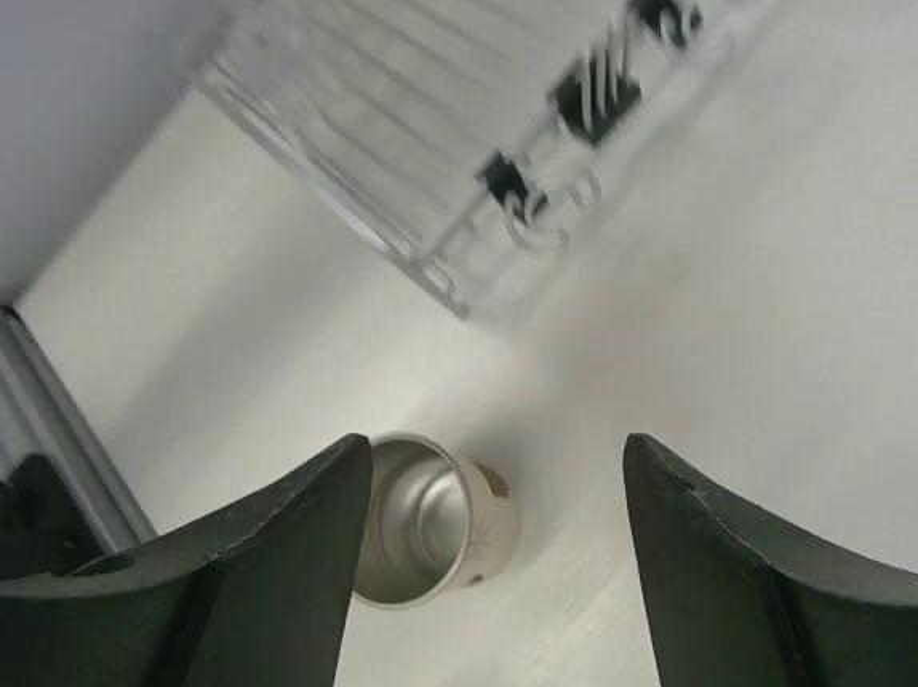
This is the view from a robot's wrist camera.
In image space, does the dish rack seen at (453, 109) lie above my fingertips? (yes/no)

yes

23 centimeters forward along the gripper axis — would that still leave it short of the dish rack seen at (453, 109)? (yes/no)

yes

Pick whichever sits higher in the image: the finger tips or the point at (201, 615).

the finger tips

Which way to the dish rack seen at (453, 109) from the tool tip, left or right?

left

